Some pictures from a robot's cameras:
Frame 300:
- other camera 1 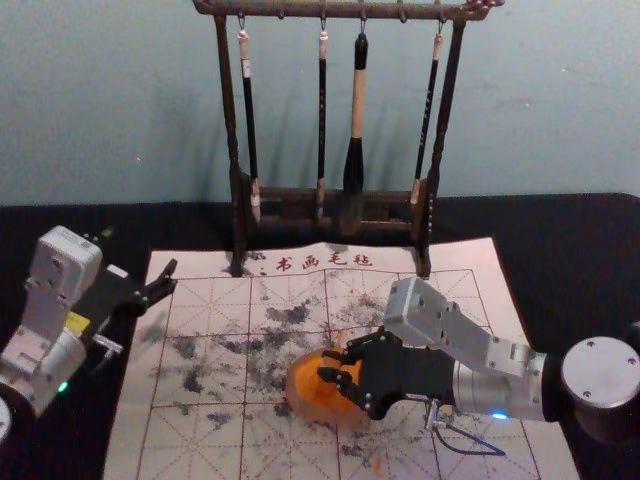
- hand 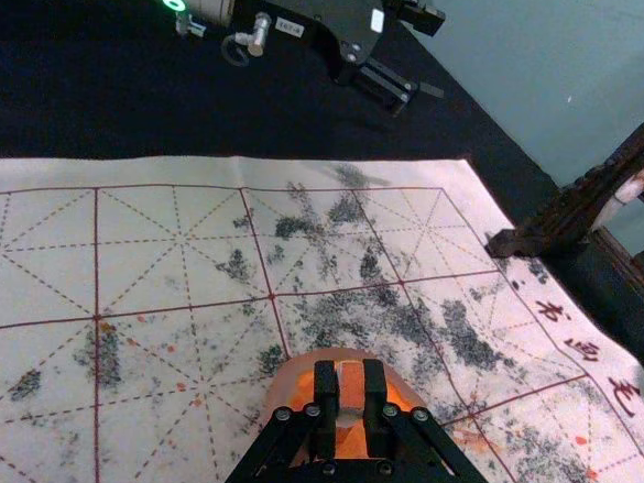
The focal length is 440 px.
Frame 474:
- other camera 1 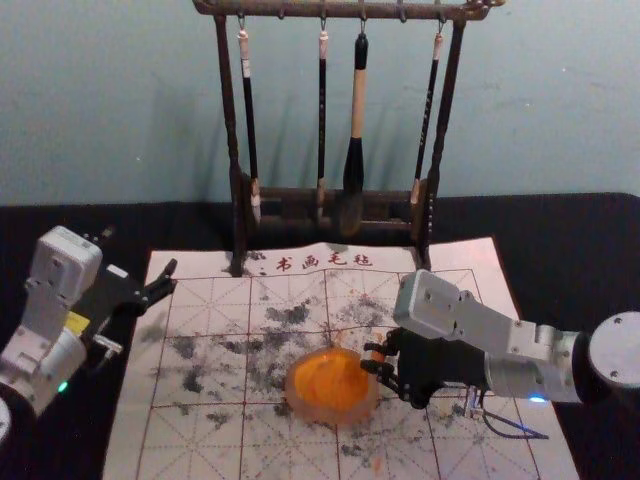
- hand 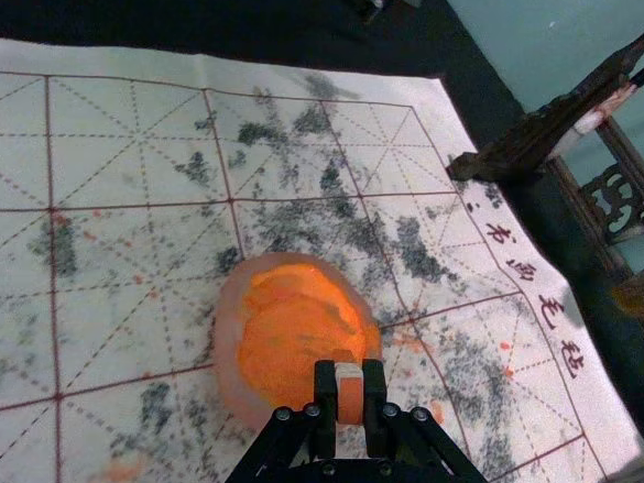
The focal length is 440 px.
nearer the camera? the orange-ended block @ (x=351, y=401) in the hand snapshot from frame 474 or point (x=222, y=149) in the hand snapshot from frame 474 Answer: orange-ended block @ (x=351, y=401) in the hand snapshot from frame 474
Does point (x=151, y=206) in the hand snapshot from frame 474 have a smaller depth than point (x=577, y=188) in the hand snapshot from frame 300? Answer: Yes
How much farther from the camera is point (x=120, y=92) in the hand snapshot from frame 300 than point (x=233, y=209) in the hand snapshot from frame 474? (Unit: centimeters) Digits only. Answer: 9.2
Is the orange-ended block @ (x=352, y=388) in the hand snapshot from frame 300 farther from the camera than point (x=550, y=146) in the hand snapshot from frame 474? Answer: No
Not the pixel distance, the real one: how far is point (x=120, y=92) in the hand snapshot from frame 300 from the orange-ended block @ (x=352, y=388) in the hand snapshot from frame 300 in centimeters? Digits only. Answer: 33.2
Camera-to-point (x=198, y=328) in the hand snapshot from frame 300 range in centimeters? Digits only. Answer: 24.7
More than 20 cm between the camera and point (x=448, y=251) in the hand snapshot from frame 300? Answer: Yes
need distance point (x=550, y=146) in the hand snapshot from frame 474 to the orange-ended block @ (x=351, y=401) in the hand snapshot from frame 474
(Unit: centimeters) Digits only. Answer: 27.4
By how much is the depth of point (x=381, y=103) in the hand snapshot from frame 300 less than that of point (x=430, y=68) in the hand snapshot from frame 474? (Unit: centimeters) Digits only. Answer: 16.7
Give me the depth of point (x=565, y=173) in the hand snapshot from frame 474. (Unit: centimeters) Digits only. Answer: 32.8
